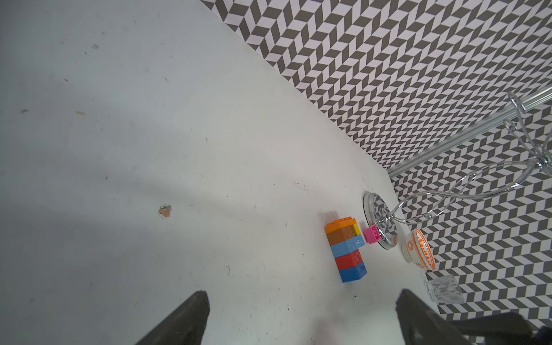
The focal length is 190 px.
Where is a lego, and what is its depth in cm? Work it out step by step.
Pixel: (353, 273)
Endpoints: (341, 278), (365, 268)
Span in pixels = sqrt((365 - 341)^2 + (278 - 268)^2) = 26 px
Actual span: about 4.2 cm
Distance = focal length * actual span / span in pixels = 190 * 4.2 / 26 = 30.7 cm
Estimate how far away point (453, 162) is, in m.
0.772
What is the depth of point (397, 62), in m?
0.496
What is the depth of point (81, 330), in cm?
11.5
